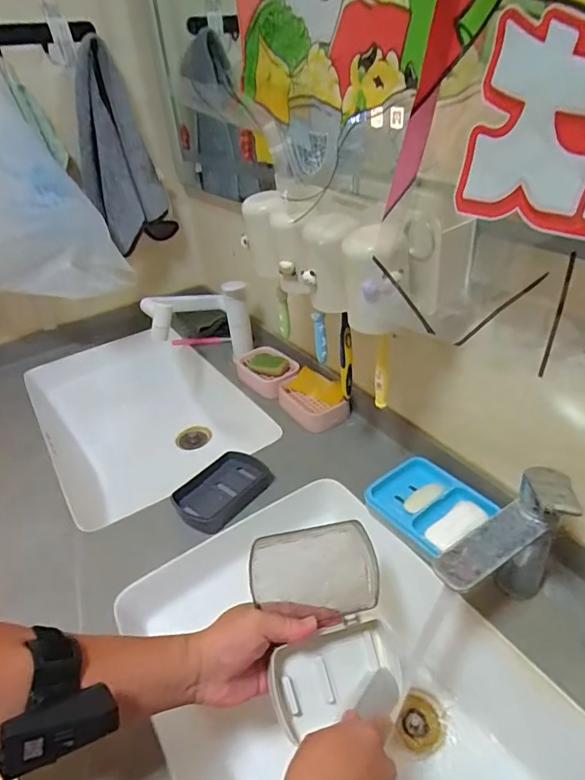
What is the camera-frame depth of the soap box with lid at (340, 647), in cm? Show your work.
Edges: (301, 528), (340, 718)
Real size across the line of sight ≈ 20.5 cm
Size in the image = sqrt((340 - 301)^2 + (718 - 528)^2) = 194 px
Focal length ≈ 480 px
Distance from the camera = focal length * real size / size in the image = 480 * 20.5 / 194 = 50.7 cm
